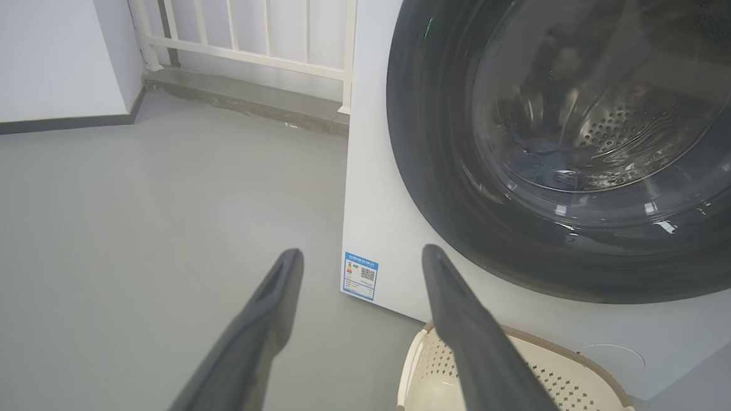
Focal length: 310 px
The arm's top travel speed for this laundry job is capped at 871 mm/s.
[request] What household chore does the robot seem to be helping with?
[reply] Doing laundry
[request] distance the dark skirting strip located at (43, 126) and pixel (331, 60)
Measure in cm. Roughly is fine.
[reply] About 114 centimetres, straight-line.
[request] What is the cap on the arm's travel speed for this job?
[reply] The arm's travel speed is capped at 871 mm/s.
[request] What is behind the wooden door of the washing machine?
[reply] The door isn't wooden; it is a round, see-through door with a dark rim, and a metal drum shows behind it.
[request] What's the distance to the smooth grey floor located at (125, 232) from the camera position? Measure in cm. Roughly is fine.
[reply] 76 centimetres.
[request] Say the depth of the dark skirting strip located at (43, 126). Measure in cm. Roughly is fine.
[reply] It's 117 centimetres away.
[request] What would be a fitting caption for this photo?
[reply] Gripper facing a front-loading washing machine
